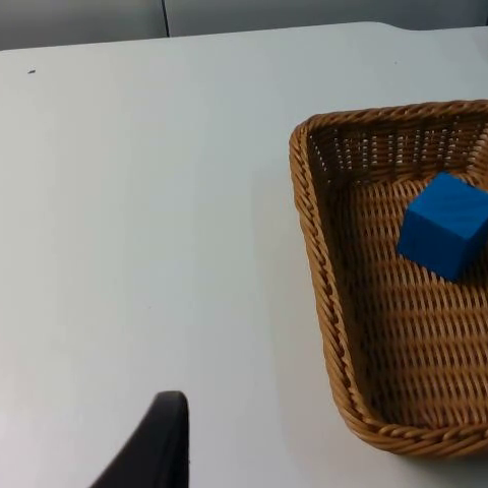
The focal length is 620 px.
depth of the blue cube - 17 inches
